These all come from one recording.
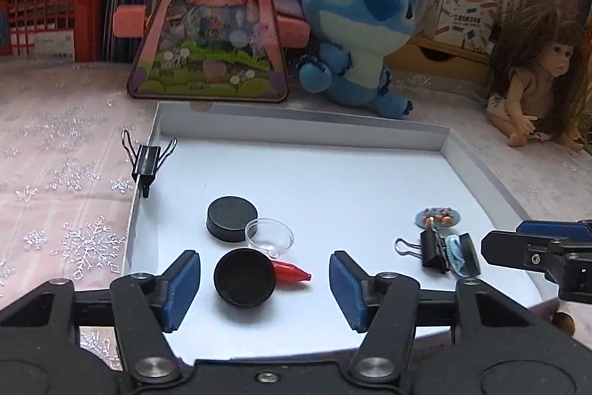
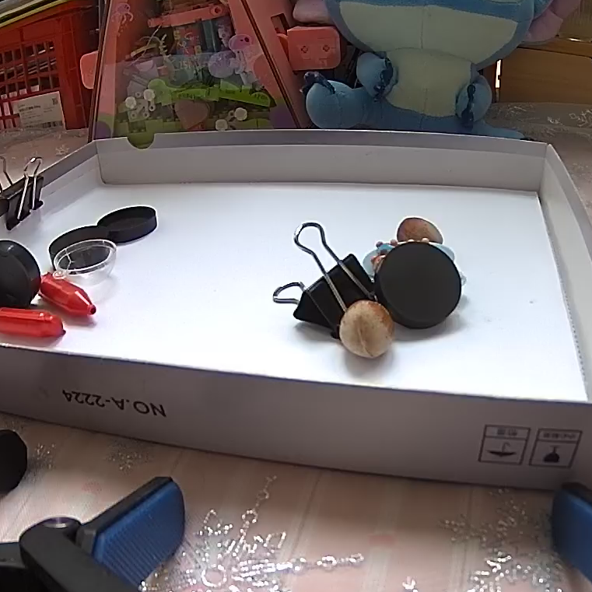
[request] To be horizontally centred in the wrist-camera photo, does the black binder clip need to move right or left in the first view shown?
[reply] Right
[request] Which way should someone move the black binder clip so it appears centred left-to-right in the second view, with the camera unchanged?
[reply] Right
